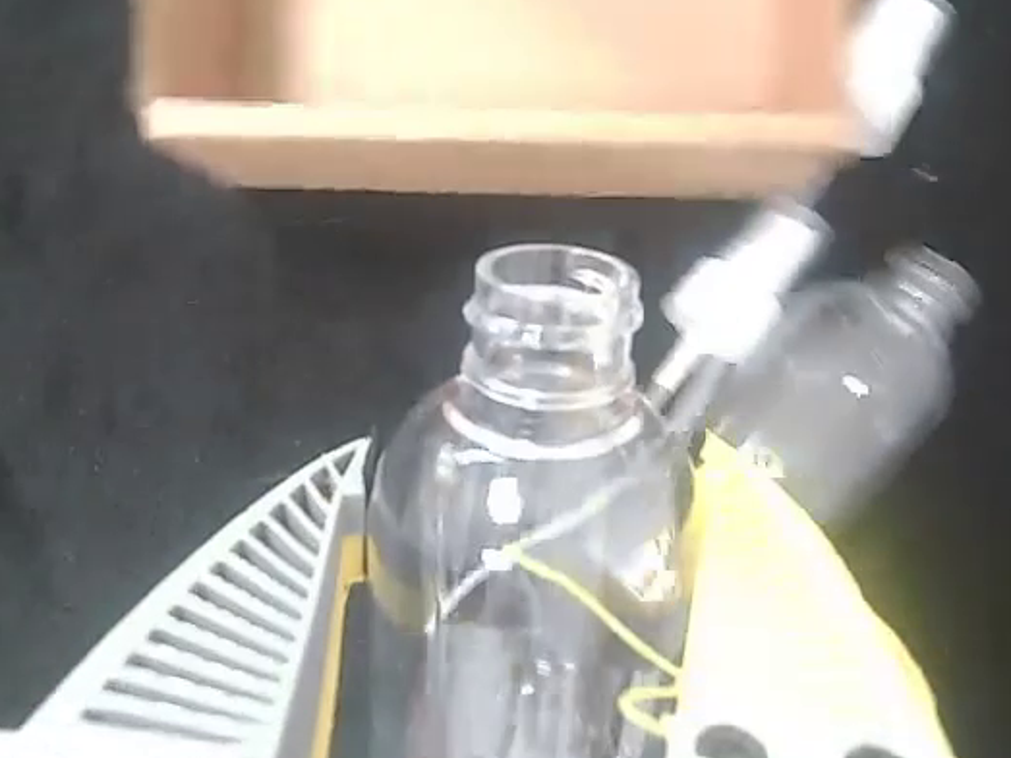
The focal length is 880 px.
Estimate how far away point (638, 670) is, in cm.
10.9
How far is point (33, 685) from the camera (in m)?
0.24
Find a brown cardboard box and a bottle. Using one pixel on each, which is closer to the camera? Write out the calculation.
Brown cardboard box: pixel (590, 43), depth ≈ 24.8 cm
Bottle: pixel (530, 494), depth ≈ 10.6 cm
Comparison: 10.6 < 24.8
Answer: bottle
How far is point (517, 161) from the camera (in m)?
0.21
